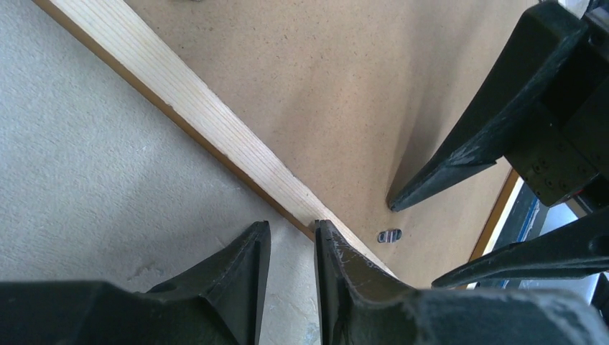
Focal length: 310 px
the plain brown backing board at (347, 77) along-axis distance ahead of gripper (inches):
2.6
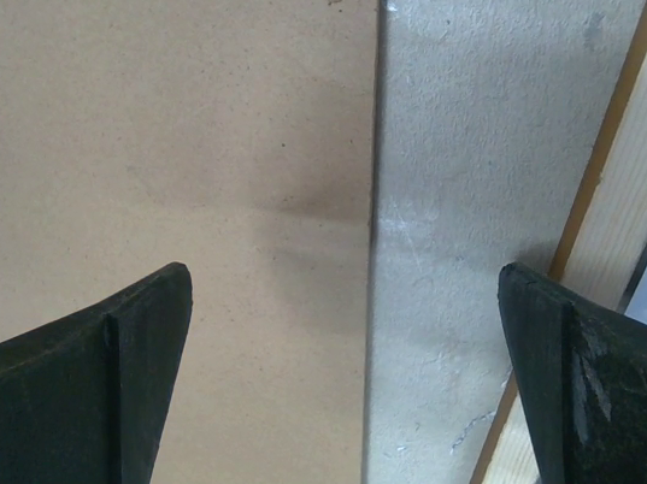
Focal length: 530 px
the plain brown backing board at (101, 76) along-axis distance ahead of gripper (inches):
2.6
